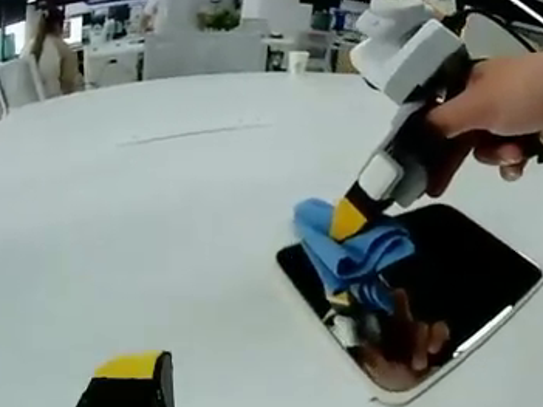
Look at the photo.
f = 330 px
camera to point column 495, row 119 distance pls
Depth: 16.2 cm.

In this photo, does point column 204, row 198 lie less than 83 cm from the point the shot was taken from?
yes

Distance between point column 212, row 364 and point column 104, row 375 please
Just about 12.2 cm.

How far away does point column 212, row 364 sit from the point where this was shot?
The camera is 19.4 cm from point column 212, row 364.

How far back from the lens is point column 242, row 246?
Roughly 30.4 cm.

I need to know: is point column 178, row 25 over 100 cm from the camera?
yes

